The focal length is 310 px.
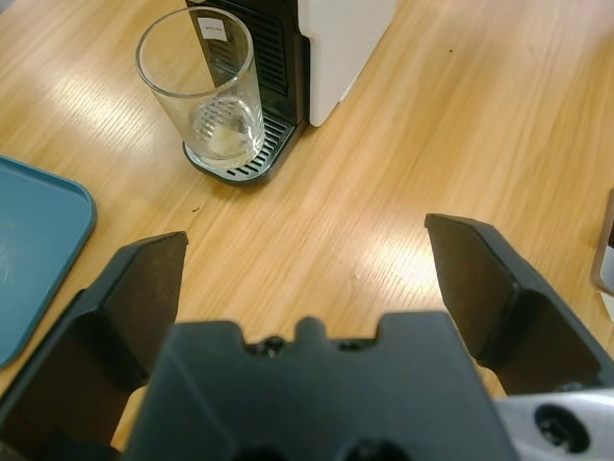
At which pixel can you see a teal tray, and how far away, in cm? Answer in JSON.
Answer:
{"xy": [19, 256], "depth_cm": 25.9}

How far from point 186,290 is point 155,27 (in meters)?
0.186

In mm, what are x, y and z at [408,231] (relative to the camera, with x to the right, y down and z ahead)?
(90, 1, 273)

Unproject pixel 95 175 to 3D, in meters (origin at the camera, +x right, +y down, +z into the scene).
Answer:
(-0.196, -0.051, 0.291)

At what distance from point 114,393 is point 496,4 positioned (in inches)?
20.08

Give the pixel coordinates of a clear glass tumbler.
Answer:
[206,88]

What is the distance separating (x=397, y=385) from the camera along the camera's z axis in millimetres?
45

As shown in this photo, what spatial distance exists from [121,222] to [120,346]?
0.234 metres

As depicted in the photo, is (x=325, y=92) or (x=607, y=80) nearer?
(x=325, y=92)

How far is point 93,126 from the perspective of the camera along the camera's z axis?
1.019 ft

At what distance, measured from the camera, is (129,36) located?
354 mm

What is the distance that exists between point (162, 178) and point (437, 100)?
0.281 m

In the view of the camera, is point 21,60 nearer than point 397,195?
No

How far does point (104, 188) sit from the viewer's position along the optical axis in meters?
0.286

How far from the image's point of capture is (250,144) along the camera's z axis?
251mm

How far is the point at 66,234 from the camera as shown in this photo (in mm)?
266

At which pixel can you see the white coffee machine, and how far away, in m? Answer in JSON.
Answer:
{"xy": [337, 35], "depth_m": 0.237}

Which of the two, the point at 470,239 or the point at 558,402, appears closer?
the point at 558,402

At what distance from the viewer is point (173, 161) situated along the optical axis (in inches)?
11.69

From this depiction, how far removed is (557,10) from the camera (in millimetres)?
376
